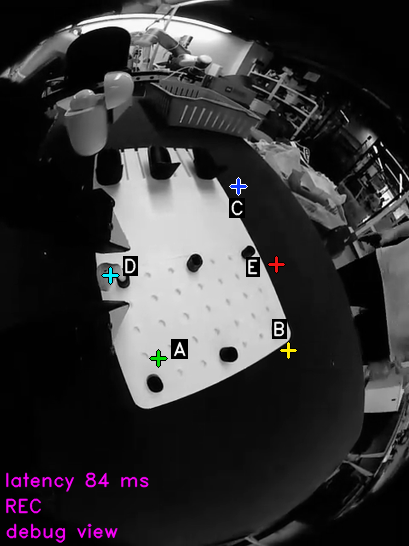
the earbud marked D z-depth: 11 cm.
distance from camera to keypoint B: 16 cm.
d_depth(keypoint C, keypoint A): 12 cm.
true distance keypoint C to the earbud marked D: 23 cm.
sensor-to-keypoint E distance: 20 cm.
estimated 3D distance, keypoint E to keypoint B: 10 cm.
